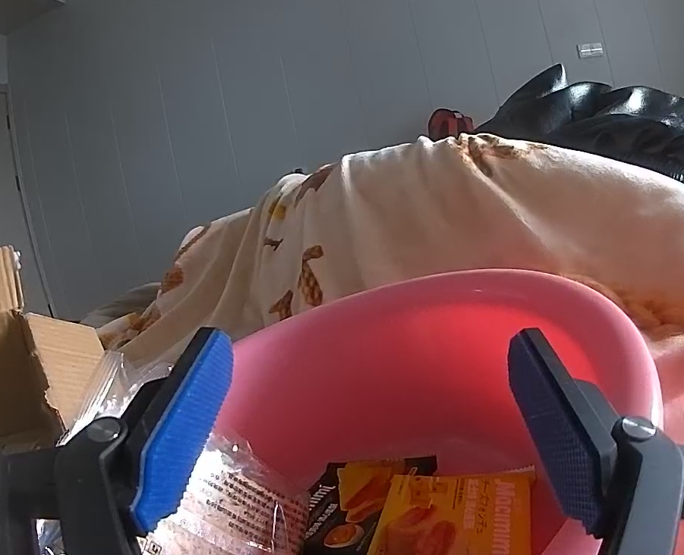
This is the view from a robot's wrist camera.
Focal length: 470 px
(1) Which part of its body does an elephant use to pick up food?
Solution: An elephant picks up food with its trunk.
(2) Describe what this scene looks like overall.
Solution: A gripper reaches toward a rounded pink container with some packaged items in and around it. Behind it is a cream cloth with brown and orange patterns, with something shiny and black on top at the right. A cardboard box is at the left, and a grey panelled wall fills the background.
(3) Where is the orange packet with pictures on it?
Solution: It is inside the pink container, next to a darker packet.
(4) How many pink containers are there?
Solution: Just one.
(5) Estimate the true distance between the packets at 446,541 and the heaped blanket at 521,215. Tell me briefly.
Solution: That's roughly 26.7 cm.
